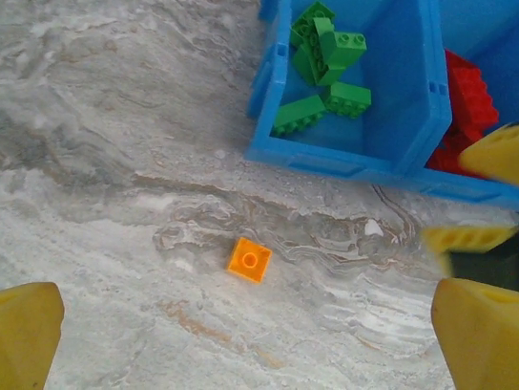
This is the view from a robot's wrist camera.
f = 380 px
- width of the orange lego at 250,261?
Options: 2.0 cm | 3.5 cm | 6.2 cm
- 3.5 cm
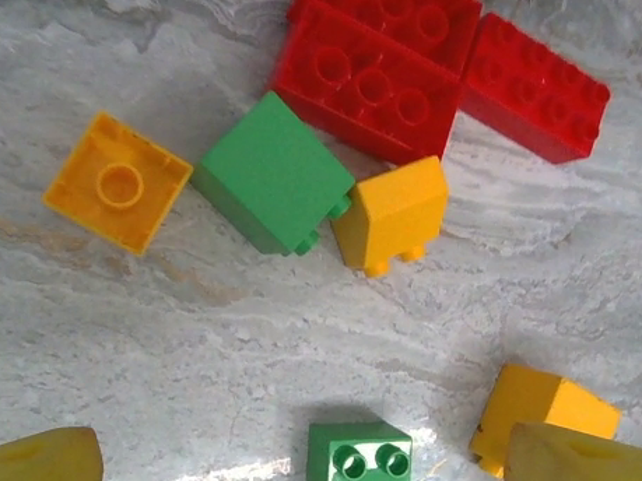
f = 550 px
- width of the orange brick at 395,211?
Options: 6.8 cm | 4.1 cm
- 4.1 cm
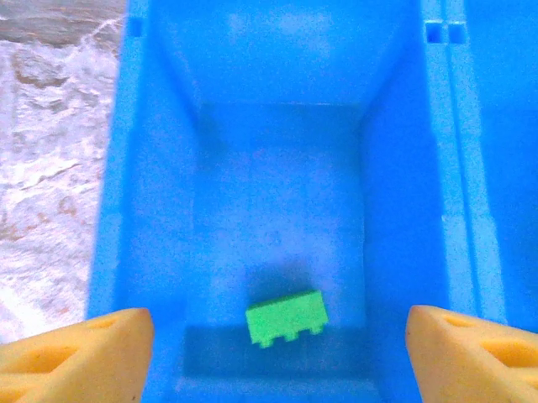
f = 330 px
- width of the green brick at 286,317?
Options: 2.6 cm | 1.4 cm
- 2.6 cm
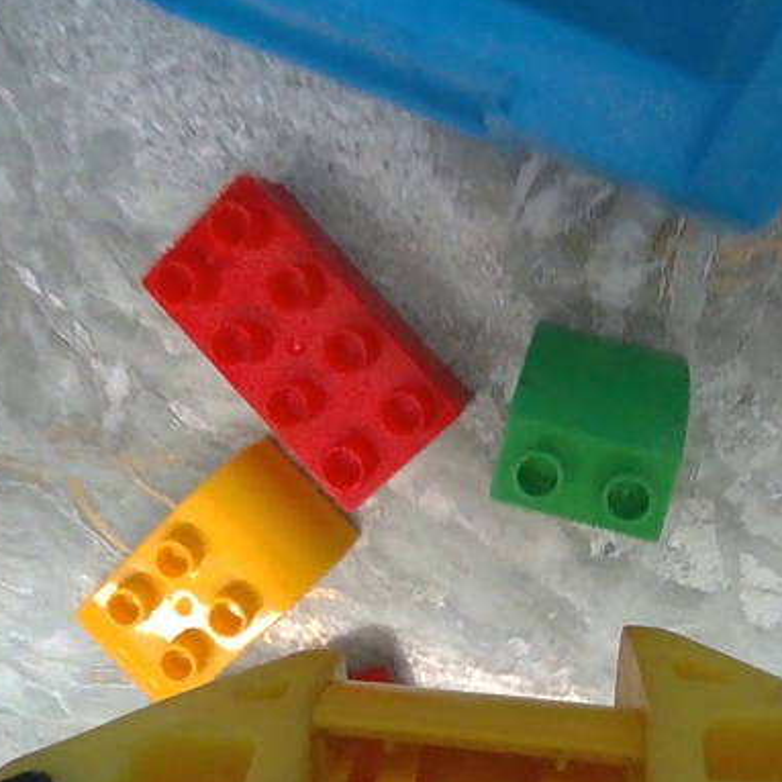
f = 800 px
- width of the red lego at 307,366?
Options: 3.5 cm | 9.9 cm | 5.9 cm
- 3.5 cm
